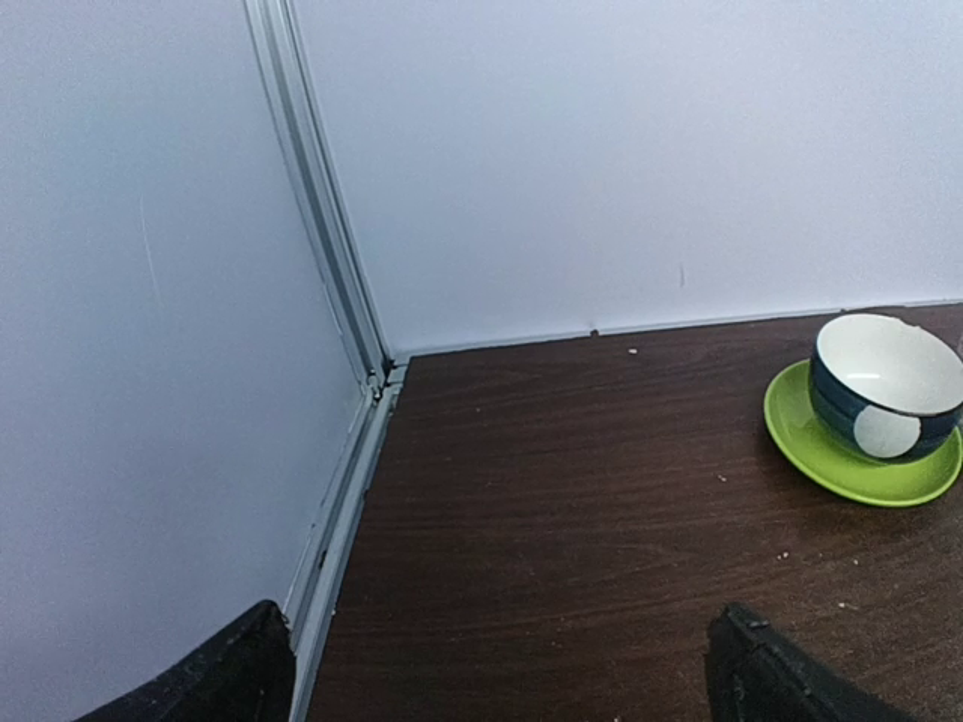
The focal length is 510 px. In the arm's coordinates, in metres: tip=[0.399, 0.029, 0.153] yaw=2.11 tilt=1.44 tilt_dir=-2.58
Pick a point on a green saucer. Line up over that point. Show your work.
Green saucer: at (861, 480)
Where the gripper would land: below the picture
Error right in the picture ≈ 0.204 m
Error up in the picture ≈ 0.130 m
Picture right, in the arm's axes = (cos(yaw), sin(yaw)) = (cos(2.11), sin(2.11)) = (-0.513, 0.858)
Picture up, in the arm's axes = (-sin(yaw), cos(yaw)) = (-0.858, -0.513)
Move = error right × picture right + error up × picture up = 0.204 × (-0.513, 0.858) + 0.130 × (-0.858, -0.513) = (-0.216, 0.108) m
Target = tip + move = (0.399, 0.029) + (-0.216, 0.108) = (0.183, 0.137) m
Distance to move = √((-0.216)² + 0.108²) = 0.241 m
Lined up already (within 0.02 m)? 0.241 ≥ 0.02, so no
